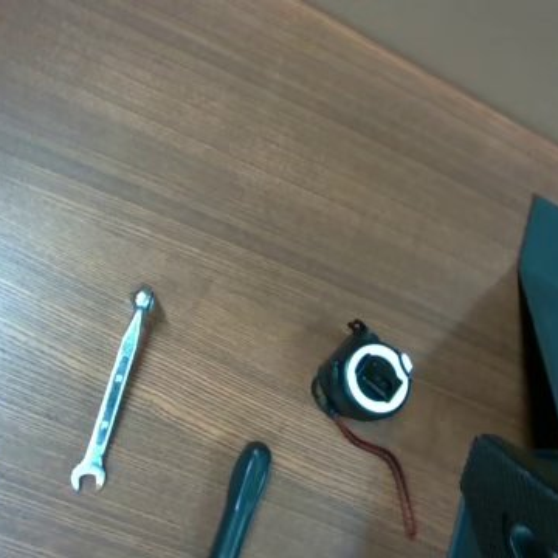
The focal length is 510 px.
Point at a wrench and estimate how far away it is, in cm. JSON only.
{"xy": [90, 467], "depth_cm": 30.4}
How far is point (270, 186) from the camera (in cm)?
39.2
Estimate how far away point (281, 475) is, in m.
0.333
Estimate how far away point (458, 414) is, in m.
0.376
